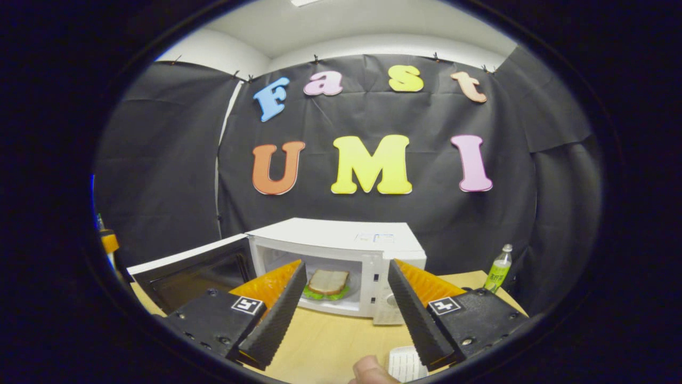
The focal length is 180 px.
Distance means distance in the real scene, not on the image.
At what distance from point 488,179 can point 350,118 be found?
2.438 feet

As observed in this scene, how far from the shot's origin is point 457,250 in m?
0.622

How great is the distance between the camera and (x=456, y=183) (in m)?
0.623

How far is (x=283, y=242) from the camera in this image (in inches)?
14.59

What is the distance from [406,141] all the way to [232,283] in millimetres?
851

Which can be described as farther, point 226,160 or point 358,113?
point 226,160

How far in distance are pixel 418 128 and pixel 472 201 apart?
1.489 ft

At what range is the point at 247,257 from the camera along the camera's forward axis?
0.359 meters

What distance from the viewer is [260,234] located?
404 millimetres

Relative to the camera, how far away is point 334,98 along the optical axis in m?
0.757

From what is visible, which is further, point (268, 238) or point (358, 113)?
point (358, 113)

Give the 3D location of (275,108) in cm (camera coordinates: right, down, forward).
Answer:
(-38.9, -56.6, 80.6)

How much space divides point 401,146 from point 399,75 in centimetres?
50.6

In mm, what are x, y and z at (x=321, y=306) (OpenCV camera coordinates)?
(-61, 338, 365)

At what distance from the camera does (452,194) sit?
63.0 centimetres

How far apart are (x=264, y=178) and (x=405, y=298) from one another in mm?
896

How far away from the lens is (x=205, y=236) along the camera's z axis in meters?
0.841

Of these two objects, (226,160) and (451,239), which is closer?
(451,239)

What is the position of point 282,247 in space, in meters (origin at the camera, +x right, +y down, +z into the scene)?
(-0.144, 0.140, 0.369)

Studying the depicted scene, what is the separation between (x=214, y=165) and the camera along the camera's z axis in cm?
90.5

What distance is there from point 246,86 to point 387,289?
4.865 ft

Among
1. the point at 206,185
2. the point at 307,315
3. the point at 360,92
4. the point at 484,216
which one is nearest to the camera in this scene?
the point at 307,315

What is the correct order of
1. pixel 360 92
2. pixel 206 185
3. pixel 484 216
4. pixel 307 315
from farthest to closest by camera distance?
pixel 206 185
pixel 360 92
pixel 484 216
pixel 307 315
